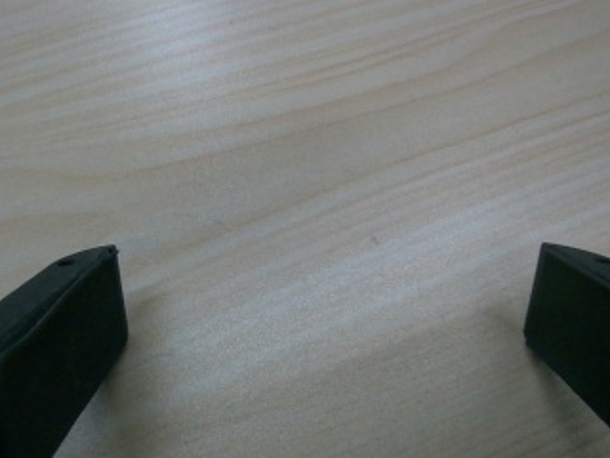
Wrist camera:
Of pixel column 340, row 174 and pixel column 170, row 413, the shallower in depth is pixel column 170, row 413.
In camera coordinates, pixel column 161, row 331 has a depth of 12.2 centimetres.
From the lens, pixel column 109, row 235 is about 13.5 centimetres away.
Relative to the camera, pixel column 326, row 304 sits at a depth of 12.7 centimetres.
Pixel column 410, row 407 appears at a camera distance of 11.5 centimetres.
